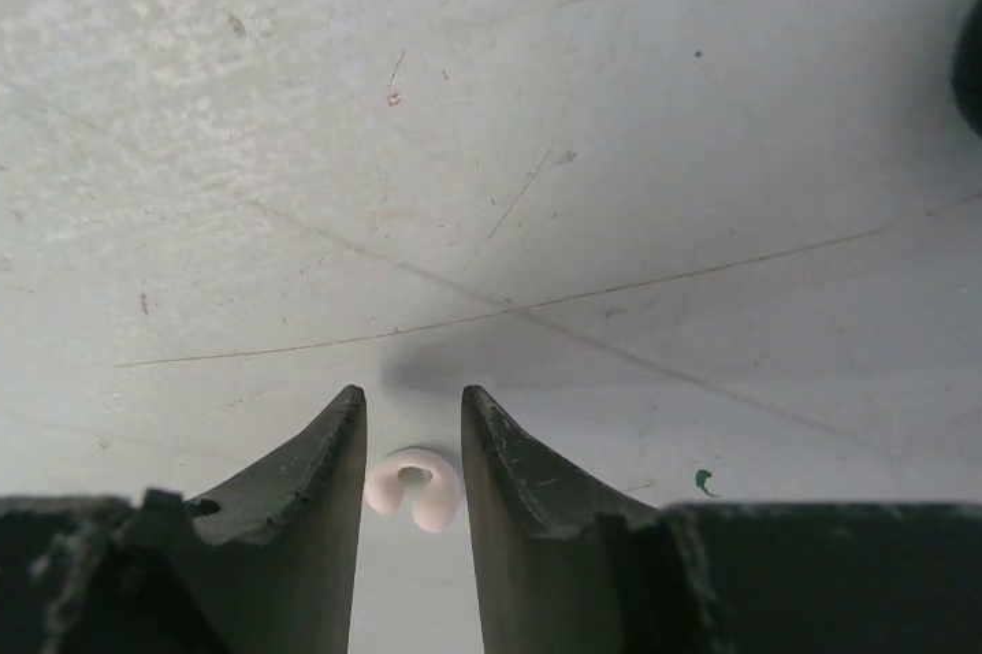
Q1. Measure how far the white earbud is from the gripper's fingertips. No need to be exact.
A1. Distance is 5 cm.

